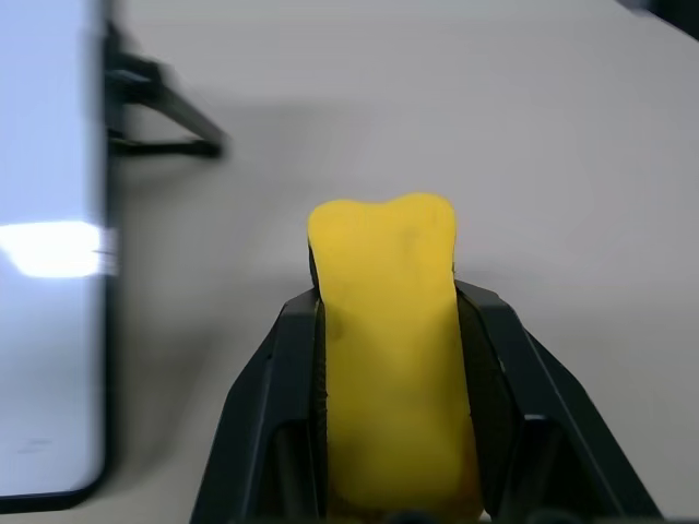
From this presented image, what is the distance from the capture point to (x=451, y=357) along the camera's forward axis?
83 millimetres

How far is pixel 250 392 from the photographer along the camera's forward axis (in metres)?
0.065

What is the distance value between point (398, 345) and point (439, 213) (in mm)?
33

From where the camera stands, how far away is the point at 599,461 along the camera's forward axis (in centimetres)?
5.7

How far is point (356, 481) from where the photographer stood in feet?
0.244

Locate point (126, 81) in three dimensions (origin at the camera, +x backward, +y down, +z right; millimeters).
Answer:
(-129, -55, -66)

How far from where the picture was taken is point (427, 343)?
0.084m

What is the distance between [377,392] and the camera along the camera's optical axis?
0.080m

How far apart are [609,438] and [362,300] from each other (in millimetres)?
47

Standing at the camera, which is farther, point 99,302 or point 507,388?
point 99,302

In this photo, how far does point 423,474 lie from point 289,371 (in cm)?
3.2

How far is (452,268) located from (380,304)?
0.058 ft

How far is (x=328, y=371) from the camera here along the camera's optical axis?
82 millimetres

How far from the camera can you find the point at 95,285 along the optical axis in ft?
0.346

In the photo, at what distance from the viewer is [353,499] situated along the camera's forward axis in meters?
0.074

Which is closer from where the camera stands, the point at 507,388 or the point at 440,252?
the point at 507,388

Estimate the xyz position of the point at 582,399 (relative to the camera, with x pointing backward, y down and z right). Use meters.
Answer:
(-0.064, 0.021, 0.036)

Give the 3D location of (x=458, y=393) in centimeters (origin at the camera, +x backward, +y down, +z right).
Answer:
(-8.0, 2.5, 2.1)
